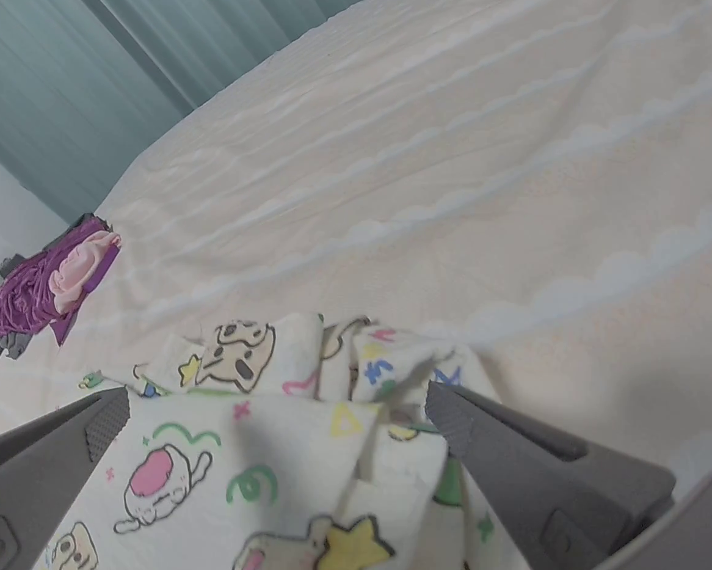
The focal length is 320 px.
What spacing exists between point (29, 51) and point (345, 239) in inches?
85.42

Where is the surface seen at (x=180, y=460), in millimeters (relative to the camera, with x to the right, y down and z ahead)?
(-64, 72, 105)

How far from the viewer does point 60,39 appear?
0.83 m

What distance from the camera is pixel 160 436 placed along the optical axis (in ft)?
0.37

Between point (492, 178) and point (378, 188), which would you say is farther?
point (378, 188)

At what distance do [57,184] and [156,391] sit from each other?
8.107 feet

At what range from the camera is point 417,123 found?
0.776 ft

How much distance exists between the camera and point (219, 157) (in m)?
0.43

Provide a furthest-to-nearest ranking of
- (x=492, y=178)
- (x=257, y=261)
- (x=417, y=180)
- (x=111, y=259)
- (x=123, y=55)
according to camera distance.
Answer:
1. (x=123, y=55)
2. (x=111, y=259)
3. (x=257, y=261)
4. (x=417, y=180)
5. (x=492, y=178)

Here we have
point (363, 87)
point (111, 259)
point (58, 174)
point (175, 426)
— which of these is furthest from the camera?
point (58, 174)

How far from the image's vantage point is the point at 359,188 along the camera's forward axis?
0.22 metres

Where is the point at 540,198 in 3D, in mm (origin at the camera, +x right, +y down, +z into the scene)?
(95, -39, 152)

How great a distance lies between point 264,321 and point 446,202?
0.422 feet

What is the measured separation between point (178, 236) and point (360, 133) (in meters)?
0.24

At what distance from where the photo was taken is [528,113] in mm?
185

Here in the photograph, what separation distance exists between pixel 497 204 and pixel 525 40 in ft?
0.68

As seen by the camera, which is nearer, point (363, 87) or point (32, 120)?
point (363, 87)

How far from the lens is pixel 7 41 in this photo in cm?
69.8

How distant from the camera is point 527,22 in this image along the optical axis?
0.795ft

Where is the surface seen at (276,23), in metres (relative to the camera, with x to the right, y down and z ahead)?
(-0.286, -1.141, 1.072)

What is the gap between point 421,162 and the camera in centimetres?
20.8

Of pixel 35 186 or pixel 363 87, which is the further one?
pixel 35 186

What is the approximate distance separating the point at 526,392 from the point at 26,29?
2266 millimetres
